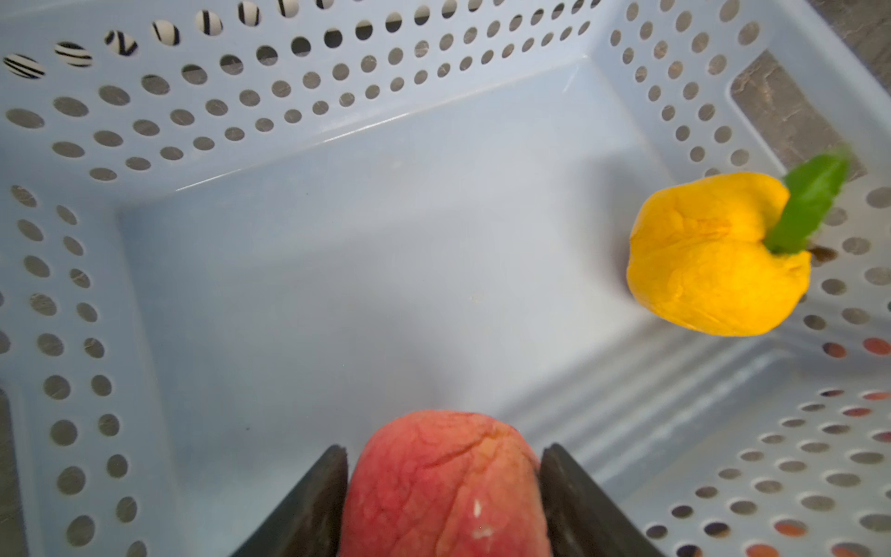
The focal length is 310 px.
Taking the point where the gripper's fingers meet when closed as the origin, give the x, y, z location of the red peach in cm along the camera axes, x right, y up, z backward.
(0.0, 0.1, 1.8)
